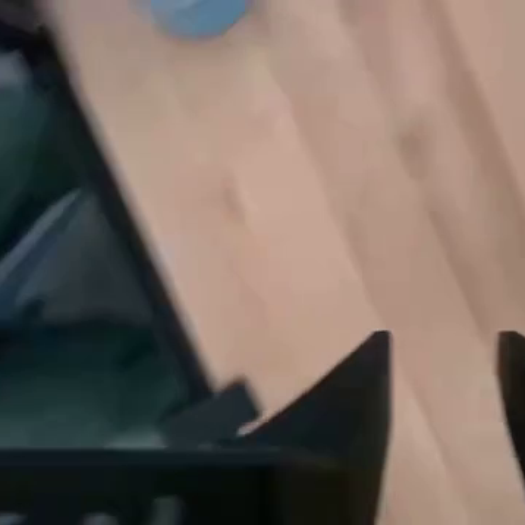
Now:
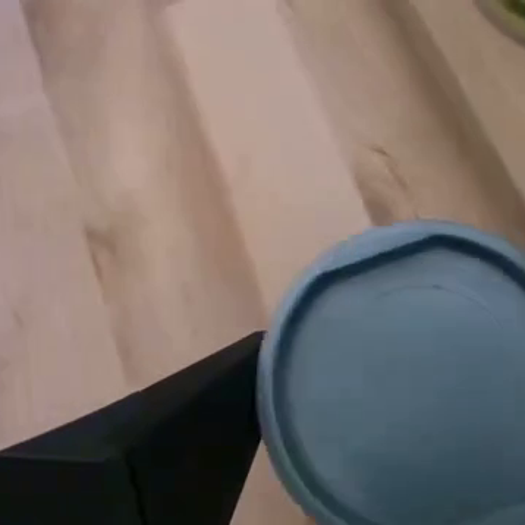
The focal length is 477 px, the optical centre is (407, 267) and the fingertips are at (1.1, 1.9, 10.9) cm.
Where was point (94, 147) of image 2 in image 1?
[392, 77]
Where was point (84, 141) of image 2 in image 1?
[382, 71]
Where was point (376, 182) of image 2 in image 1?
out of view
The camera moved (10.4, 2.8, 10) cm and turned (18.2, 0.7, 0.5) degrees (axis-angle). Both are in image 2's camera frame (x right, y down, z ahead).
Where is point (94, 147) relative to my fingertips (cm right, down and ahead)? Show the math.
Match in image 1: (392, 77)
Lens distortion: small
With the camera's turn undone = (392, 77) rotated by (-18.2, -0.7, -0.5) degrees = (386, 238)
Shift in x = 386 - 94 = 292 px
Pixels from centre = 386 - 407 = -21 px
Depth = (focal length × move right - pixels from centre × move ahead) / shift = (477 × 10.4 - (-21) × 10) / 292 = (4960.8 - (-210)) / 292 = 5170.8 / 292 = 17.7 cm
Right of the camera = (x - centre x) × depth / focal length = (94 - 407) × 17.7 / 477 = -11.6 cm
Down from the camera = (y - centre y) × depth / focal length = (147 - 267) × 17.7 / 477 = -4.5 cm
Offset = (right, down, depth) - fingertips = (-11.6, -4.5, 17.7) - (1.1, 1.9, 10.9) = (-12.7, -6.4, 6.8) cm
Between the fingers? no
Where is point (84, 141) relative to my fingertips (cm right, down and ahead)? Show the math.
Match in image 1: (382, 71)
Lens distortion: small
With the camera's turn undone = (382, 71) rotated by (-18.2, -0.7, -0.5) degrees = (377, 233)
Shift in x = 377 - 84 = 293 px
Pixels from centre = 377 - 407 = -30 px
Depth = (focal length × move right - pixels from centre × move ahead) / shift = (477 × 10.4 - (-30) × 10) / 293 = (4960.8 - (-300)) / 293 = 5260.8 / 293 = 18.0 cm
Right of the camera = (x - centre x) × depth / focal length = (84 - 407) × 18.0 / 477 = -12.2 cm
Down from the camera = (y - centre y) × depth / focal length = (141 - 267) × 18.0 / 477 = -4.8 cm
Offset = (right, down, depth) - fingertips = (-12.2, -4.8, 18.0) - (1.1, 1.9, 10.9) = (-13.3, -6.7, 7.1) cm
Between the fingers? no
